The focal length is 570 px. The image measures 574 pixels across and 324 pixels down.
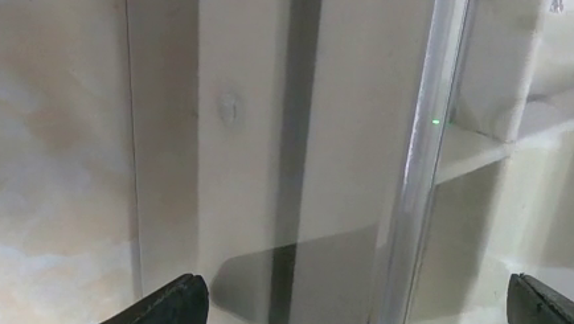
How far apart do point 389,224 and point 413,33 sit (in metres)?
0.031

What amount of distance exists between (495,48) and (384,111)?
68 mm

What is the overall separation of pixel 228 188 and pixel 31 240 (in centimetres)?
7.7

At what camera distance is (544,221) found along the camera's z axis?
19.6 cm

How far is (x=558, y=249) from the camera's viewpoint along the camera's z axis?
20.2 cm

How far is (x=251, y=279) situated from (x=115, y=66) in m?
0.077

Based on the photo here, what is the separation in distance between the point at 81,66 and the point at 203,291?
6.9 centimetres

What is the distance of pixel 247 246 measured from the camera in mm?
124

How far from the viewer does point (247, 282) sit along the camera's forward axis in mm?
128

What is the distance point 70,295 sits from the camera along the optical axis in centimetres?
18.4

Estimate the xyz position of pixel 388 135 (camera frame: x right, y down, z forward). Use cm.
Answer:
(1.6, -0.4, 9.1)

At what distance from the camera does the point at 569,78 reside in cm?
17.6

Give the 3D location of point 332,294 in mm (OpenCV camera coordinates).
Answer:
(9, 26, 109)

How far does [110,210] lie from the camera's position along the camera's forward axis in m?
0.182

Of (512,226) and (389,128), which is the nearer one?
(389,128)

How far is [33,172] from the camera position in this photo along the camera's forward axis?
16.4 cm

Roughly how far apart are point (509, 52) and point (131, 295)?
0.468 ft

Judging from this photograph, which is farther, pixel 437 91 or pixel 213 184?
pixel 213 184

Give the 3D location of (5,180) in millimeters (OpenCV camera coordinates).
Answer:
(-74, 5, 160)

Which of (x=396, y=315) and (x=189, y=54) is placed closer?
(x=396, y=315)

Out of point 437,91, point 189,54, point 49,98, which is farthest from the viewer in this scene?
point 189,54

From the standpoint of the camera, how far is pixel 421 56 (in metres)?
0.084

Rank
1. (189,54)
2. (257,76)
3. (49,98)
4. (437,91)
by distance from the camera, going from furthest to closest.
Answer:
1. (189,54)
2. (49,98)
3. (257,76)
4. (437,91)
